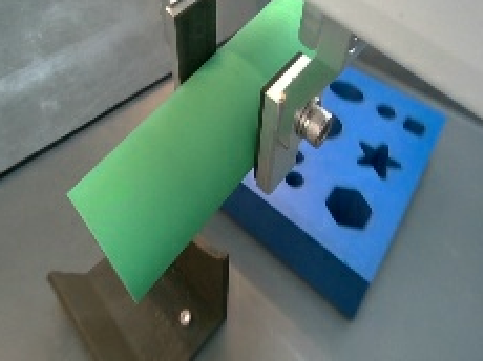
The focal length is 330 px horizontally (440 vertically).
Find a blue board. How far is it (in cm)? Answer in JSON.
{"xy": [347, 248], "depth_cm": 28.4}
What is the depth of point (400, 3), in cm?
6.2
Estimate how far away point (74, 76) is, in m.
0.446
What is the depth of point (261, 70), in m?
0.140
